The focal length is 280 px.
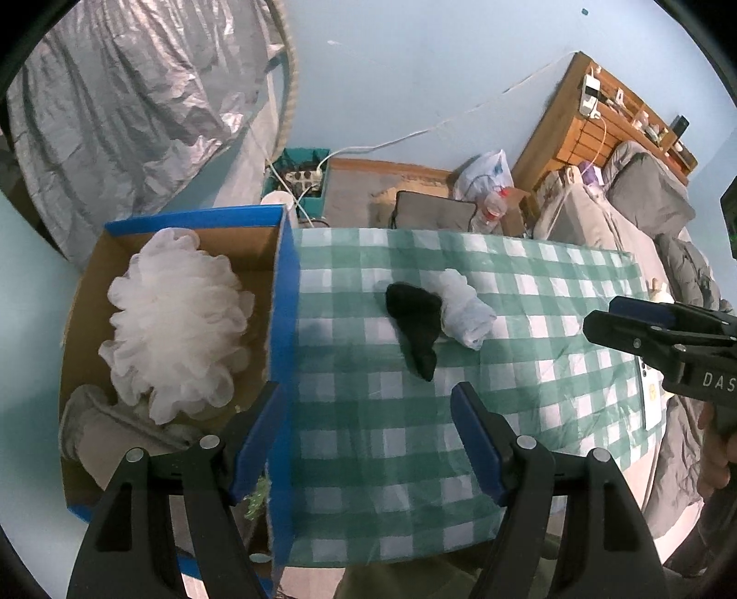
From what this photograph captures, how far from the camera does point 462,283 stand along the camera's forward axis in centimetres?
28.6

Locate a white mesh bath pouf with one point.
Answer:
[175, 323]

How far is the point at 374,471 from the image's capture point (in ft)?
0.81

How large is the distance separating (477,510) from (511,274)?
297mm

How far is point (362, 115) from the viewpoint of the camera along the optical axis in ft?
3.31

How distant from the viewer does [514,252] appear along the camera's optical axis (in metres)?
0.35

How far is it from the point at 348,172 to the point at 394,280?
119.5 centimetres

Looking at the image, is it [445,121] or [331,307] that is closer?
[331,307]

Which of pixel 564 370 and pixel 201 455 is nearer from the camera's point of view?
pixel 201 455

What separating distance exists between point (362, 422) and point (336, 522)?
0.11 meters

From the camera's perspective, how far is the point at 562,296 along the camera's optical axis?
1.112 feet

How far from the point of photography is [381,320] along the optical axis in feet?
0.99

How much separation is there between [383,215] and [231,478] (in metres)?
1.27

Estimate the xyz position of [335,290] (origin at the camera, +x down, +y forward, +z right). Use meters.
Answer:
(-0.022, 0.311, -0.035)

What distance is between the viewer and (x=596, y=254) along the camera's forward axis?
1.237ft

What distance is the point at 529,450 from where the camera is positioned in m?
0.07

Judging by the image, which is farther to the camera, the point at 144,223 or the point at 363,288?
the point at 363,288

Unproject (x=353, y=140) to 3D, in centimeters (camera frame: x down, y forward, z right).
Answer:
(-79.0, 114.3, -6.4)

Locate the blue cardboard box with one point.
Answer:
[283, 323]
